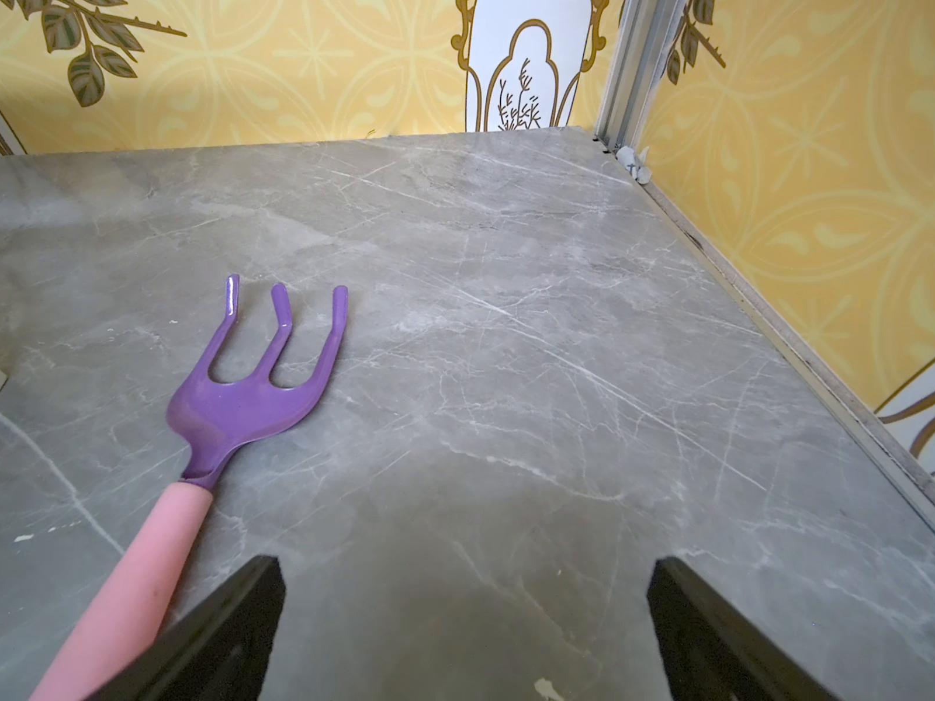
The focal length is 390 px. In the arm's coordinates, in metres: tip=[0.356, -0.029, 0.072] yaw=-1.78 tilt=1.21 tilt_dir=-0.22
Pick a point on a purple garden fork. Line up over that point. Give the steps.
Purple garden fork: pixel (222, 417)
Spot straight below the gripper: (453, 634)
Error right in the image ≈ -0.111 m
Error up in the image ≈ 0.078 m
Image right, in the arm's axes = (cos(yaw), sin(yaw)) = (cos(-1.78), sin(-1.78)) = (-0.208, -0.978)
Image up, in the arm's axes = (-sin(yaw), cos(yaw)) = (0.978, -0.208)
Move = error right * image right + error up * image up = -0.111 * (-0.208, -0.978) + 0.078 * (0.978, -0.208) = (0.099, 0.092) m
Target = tip + move = (0.356, -0.029) + (0.099, 0.092) = (0.455, 0.063) m
Length of the move = sqrt(0.099^2 + 0.092^2) = 0.135 m
Lined up before moving (within 0.02 m)? 0.135 >= 0.02, so no
